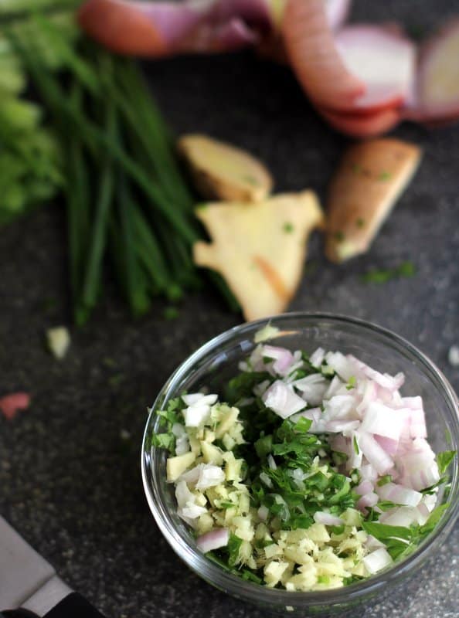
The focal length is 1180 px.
Question: Across, is the ginger root piece at (260, 248) bigger than 9.5 centimetres? Write 1 for yes and 0 for no.
Answer: 0

Question: What distance separates the chopped red onion at (382, 421) from the camera? Round it.
Answer: 35 centimetres.

Question: Would the chopped red onion at (382, 421) go between two walls 2 centimetres apart? Write 1 for yes and 0 for no.
Answer: 1

